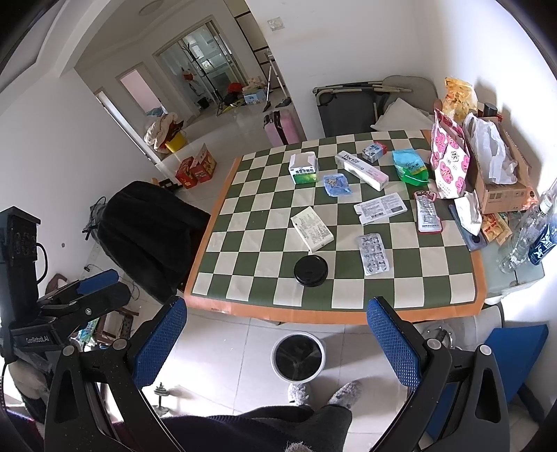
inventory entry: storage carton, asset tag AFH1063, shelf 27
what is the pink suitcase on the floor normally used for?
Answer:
carrying clothes when travelling
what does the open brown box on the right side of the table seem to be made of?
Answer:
it seems to be made of cardboard.
Width of the item near (310, 270) please.
Answer:
Close to 90 mm.
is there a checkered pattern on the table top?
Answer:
yes, the table top has a green and white checkered pattern.
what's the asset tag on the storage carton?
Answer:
the asset tag is AFH1063.
